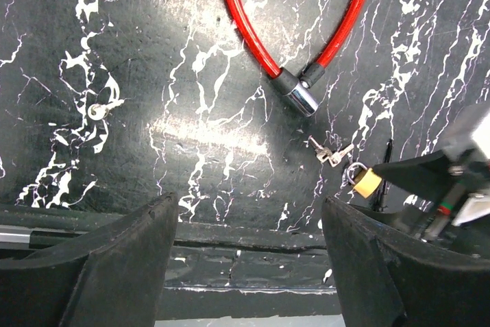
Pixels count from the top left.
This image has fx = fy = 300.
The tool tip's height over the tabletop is 0.192 m.
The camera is 0.317 m above the tabletop.
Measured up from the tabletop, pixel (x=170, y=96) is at 0.000 m.
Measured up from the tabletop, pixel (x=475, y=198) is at 0.205 m.
